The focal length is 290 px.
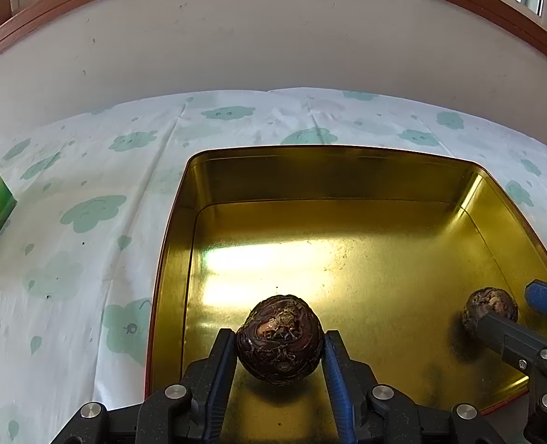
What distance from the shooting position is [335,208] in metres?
0.219

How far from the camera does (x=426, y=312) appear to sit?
0.515ft

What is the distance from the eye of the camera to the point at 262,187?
21.0cm

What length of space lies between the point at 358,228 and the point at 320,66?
0.425 meters

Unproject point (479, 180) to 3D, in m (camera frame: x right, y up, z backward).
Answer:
(0.174, 0.042, -0.198)

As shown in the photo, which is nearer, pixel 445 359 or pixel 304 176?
pixel 445 359

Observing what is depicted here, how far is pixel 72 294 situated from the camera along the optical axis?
16.0 cm

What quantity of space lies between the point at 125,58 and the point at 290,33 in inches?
12.62

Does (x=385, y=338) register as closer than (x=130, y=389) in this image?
No

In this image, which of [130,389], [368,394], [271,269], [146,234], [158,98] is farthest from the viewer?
[158,98]

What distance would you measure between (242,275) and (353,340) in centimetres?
7.7

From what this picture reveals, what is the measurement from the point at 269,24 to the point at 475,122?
1.332ft

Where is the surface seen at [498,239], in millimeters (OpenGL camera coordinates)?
(183, -7, -182)

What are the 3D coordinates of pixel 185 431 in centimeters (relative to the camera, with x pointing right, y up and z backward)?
(-2.4, -5.4, -5.8)

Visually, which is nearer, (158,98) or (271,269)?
(271,269)

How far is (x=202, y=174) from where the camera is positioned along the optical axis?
7.65 inches

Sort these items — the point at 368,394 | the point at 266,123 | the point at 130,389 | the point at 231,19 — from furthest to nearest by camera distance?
the point at 231,19 → the point at 266,123 → the point at 130,389 → the point at 368,394

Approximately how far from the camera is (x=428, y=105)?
16.34 inches

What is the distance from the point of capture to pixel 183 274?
160 mm

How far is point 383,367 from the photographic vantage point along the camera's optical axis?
0.438 ft

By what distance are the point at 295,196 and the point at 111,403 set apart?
0.187m

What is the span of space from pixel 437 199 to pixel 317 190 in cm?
11.3

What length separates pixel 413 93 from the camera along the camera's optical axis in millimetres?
522
